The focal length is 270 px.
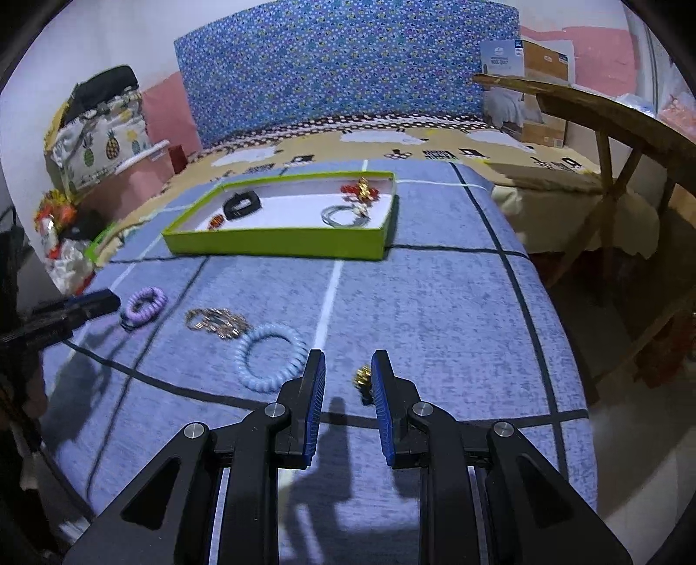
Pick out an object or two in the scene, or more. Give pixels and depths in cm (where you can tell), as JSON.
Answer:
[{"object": "light blue spiral band", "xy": [270, 358]}, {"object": "pineapple-print bag", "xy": [95, 144]}, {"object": "wooden table", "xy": [609, 117]}, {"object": "small gold earring", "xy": [362, 377], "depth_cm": 15.1}]

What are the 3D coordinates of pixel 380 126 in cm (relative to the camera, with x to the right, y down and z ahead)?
(16.1, -77.9, 108.0)

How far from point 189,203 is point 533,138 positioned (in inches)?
52.37

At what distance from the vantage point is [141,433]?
129mm

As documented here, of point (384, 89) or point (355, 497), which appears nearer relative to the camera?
point (355, 497)

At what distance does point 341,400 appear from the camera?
14.8 centimetres

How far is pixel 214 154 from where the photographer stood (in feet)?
3.60

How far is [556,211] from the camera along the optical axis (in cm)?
49.7

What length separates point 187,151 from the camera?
1297 millimetres

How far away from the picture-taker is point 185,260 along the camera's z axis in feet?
0.94

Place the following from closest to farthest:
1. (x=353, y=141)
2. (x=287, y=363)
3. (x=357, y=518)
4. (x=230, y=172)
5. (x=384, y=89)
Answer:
(x=357, y=518) < (x=287, y=363) < (x=230, y=172) < (x=353, y=141) < (x=384, y=89)

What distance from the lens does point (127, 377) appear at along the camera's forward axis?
16.4 cm

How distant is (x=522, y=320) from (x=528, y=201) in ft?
1.64

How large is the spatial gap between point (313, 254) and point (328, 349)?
4.10 inches

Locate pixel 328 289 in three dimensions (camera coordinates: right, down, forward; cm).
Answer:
(-1.4, -0.2, 21.8)

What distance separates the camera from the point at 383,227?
8.67 inches

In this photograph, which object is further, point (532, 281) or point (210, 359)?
point (532, 281)

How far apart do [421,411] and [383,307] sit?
0.12 m
